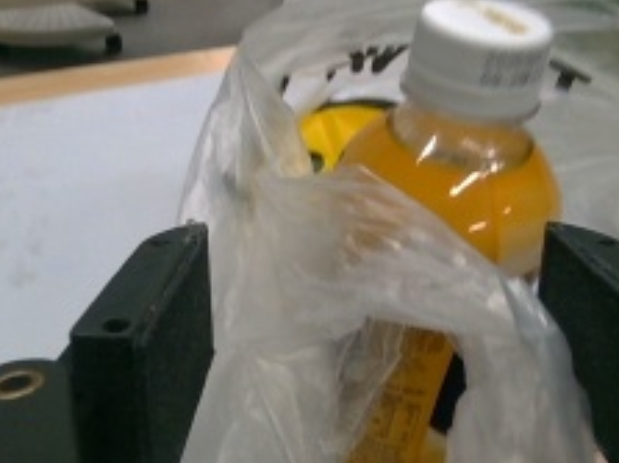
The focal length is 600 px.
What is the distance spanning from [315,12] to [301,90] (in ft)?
0.102

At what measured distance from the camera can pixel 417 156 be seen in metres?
0.137

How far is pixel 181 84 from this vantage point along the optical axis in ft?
1.493

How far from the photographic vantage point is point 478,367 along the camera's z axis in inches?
3.86

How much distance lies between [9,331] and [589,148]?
0.259 metres

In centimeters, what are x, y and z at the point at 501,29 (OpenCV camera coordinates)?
(3.9, -4.1, 12.2)

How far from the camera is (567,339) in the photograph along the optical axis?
0.298 ft

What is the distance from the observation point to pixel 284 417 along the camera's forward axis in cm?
16.0

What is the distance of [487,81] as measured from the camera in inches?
4.82

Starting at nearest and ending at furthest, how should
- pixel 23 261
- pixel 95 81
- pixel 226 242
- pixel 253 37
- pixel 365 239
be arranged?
pixel 365 239
pixel 226 242
pixel 253 37
pixel 23 261
pixel 95 81

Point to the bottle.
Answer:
[448,178]

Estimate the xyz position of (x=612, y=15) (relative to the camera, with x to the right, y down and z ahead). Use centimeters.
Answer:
(11.3, -8.1, 22.3)

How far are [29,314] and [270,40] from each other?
6.40 inches

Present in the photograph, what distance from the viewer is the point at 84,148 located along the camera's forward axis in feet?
1.244

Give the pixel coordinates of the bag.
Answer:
[378,317]

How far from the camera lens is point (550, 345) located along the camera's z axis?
91 mm

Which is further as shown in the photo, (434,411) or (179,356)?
(434,411)

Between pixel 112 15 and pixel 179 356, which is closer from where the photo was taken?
pixel 179 356

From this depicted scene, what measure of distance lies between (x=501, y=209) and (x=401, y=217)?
1.22 inches
